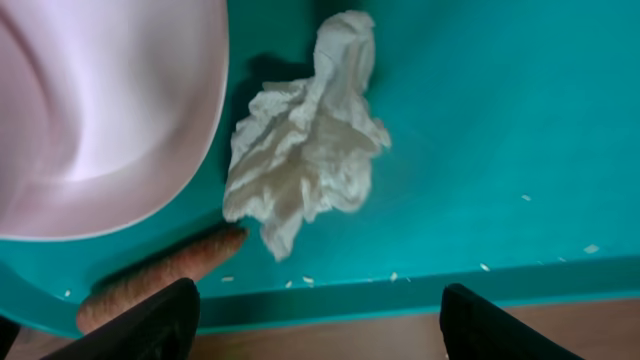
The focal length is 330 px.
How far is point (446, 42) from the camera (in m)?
0.107
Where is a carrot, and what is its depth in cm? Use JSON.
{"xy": [198, 258], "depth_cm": 15.5}
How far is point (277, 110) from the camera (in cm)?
11.0
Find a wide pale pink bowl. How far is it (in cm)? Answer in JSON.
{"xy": [74, 204], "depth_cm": 14.4}
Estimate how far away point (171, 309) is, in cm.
7.9
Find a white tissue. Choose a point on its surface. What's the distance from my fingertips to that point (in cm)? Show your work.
Where the fingertips would meet: at (317, 295), depth ≈ 9.5 cm
White tissue: at (307, 140), depth ≈ 11.2 cm
Forward = object depth - fingertip depth = 11.2 - 9.5 = 1.7 cm
Right of the fingertips ≈ -0.4 cm
Down from the fingertips ≈ -4.8 cm
Total distance = √(forward² + right² + down²) = √(1.7² + (-0.4)² + (-4.8)²) = 5.1 cm
